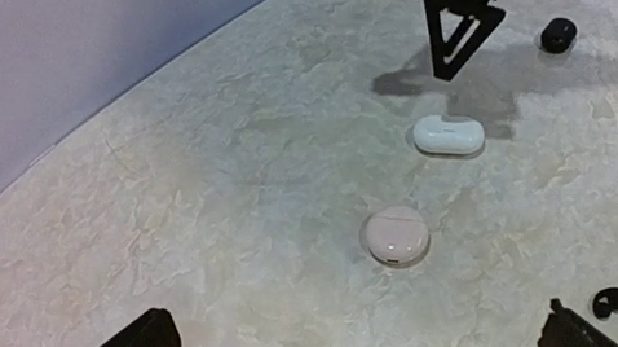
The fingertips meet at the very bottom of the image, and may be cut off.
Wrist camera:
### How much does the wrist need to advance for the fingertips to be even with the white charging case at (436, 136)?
About 296 mm

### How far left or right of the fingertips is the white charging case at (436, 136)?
72 mm to the right

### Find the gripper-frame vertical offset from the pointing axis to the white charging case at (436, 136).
101 mm down

